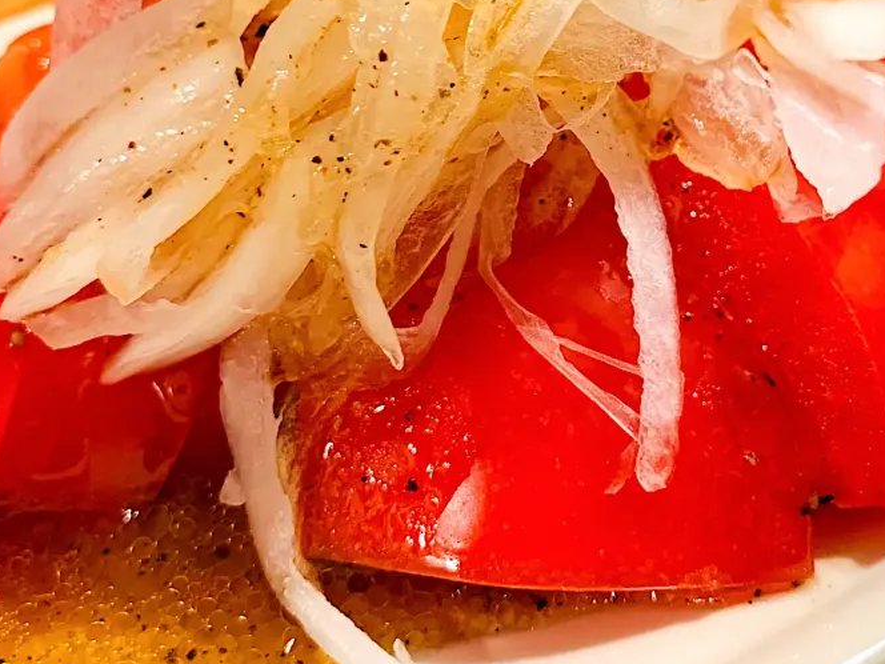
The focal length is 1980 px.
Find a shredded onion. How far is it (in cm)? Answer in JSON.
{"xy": [284, 540], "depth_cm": 18.6}
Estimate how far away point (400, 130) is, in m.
0.186
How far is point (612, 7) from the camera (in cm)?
19.2
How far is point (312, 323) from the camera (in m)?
0.193
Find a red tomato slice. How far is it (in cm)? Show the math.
Location: (555, 451)
Opposite edges: (295, 439), (811, 467)
Size in pixels = √((811 − 295)² + (467 − 439)²) = 517 px
True size ≈ 4.9 cm
Depth = focal length × true size / size in pixels = 1980 × 4.9 / 517 = 18.8 cm
